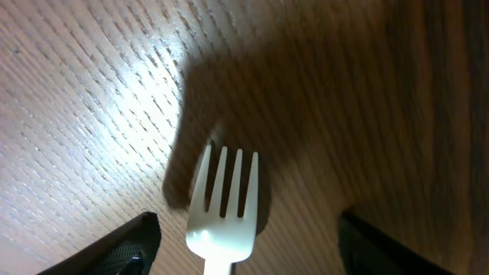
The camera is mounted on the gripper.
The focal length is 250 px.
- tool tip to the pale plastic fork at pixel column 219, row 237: 1.0 centimeters
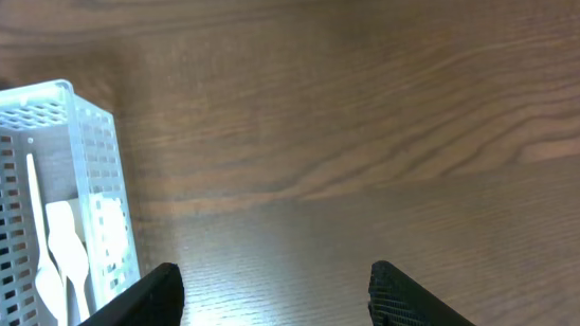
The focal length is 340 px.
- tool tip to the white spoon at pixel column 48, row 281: 34.0 centimeters
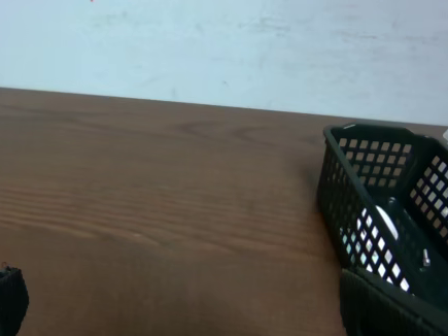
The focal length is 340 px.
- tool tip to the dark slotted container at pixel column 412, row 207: 39.1 centimeters
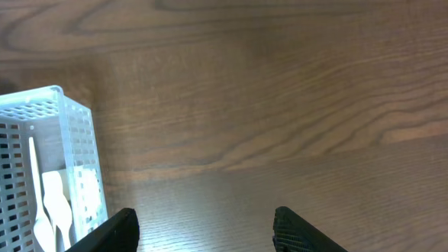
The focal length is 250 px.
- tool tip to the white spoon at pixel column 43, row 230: 34.2 centimeters
